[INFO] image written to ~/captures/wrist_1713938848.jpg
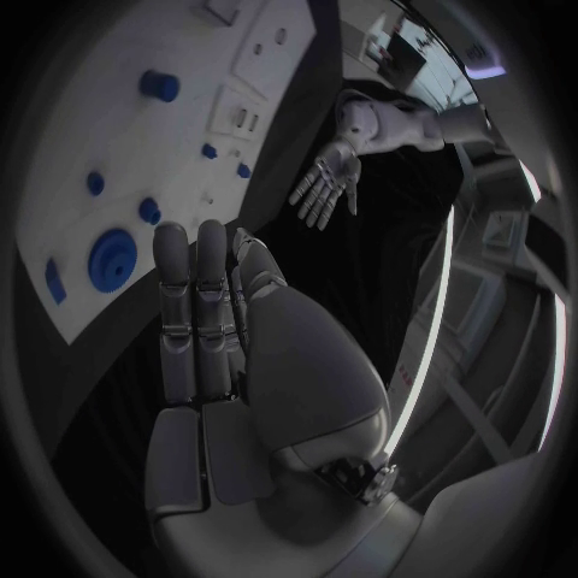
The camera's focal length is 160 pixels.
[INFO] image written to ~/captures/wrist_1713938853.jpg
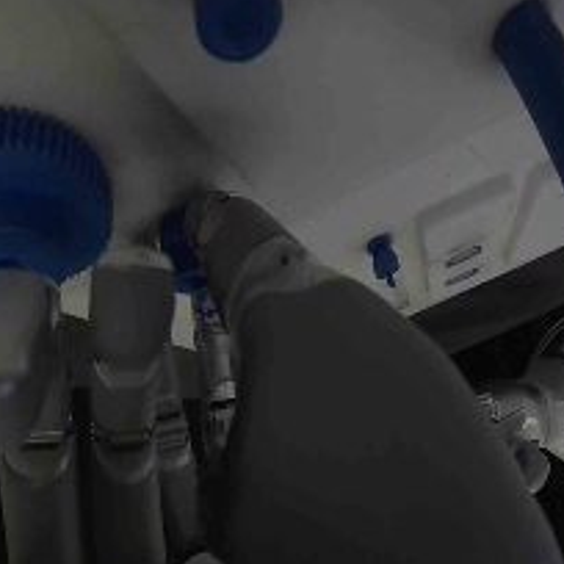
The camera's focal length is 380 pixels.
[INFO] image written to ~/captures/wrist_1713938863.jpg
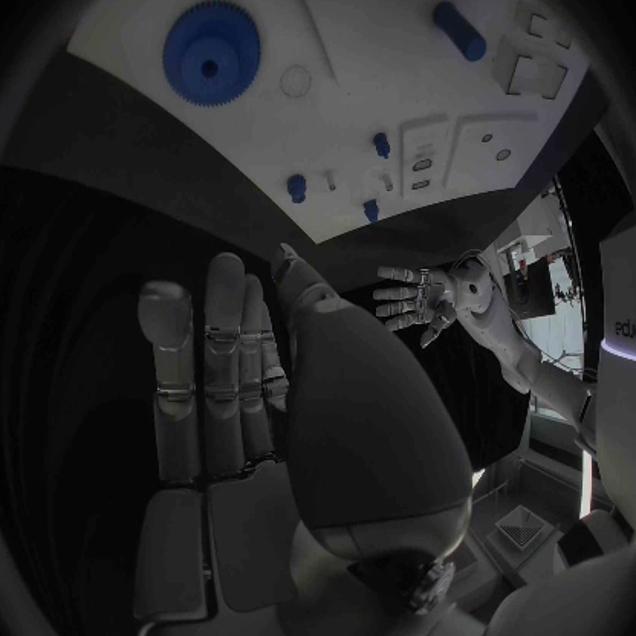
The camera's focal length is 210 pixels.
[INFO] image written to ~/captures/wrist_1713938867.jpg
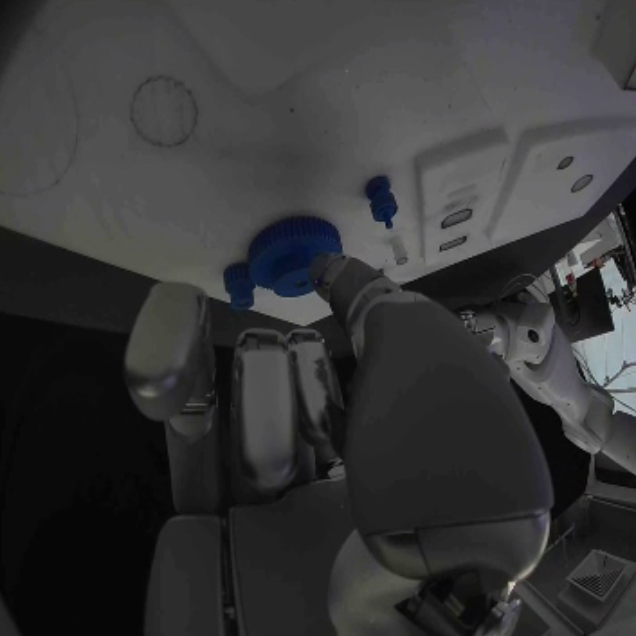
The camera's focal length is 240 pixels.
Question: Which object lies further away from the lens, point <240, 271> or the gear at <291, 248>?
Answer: Point <240, 271>.

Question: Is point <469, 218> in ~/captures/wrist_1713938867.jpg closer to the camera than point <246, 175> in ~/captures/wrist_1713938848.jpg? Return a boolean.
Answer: True

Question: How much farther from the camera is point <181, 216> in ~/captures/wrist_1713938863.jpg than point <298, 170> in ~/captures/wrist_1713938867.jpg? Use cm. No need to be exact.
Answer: 12 cm.

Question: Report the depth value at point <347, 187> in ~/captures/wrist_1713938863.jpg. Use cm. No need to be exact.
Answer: 25 cm.

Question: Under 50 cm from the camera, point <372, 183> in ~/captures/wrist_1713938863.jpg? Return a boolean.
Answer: True

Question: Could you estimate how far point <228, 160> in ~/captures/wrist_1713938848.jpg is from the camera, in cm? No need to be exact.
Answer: 23 cm.

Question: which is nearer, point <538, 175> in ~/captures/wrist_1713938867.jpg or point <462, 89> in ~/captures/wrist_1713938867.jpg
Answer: Point <462, 89> in ~/captures/wrist_1713938867.jpg.

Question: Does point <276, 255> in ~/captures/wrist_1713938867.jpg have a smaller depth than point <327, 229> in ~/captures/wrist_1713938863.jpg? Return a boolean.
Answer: True

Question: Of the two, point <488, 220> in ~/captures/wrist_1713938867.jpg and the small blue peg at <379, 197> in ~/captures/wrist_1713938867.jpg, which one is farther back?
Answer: Point <488, 220> in ~/captures/wrist_1713938867.jpg.

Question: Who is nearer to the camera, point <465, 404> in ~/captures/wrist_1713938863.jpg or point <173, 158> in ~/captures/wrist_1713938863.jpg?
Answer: Point <173, 158> in ~/captures/wrist_1713938863.jpg.

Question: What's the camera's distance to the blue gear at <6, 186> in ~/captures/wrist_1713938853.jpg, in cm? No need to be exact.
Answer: 8 cm.

